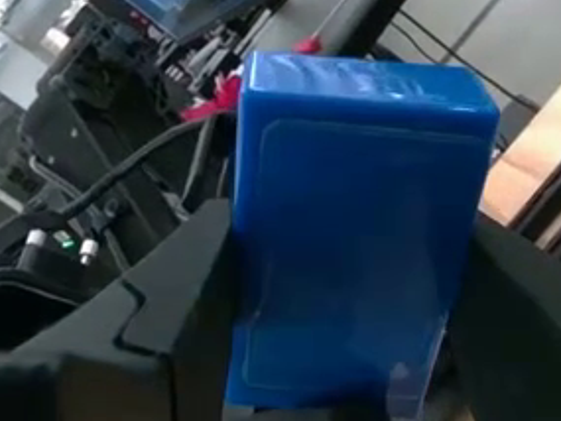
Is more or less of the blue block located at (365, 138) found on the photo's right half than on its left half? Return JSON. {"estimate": "more"}
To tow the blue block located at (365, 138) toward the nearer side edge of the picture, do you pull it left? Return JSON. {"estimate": "no"}
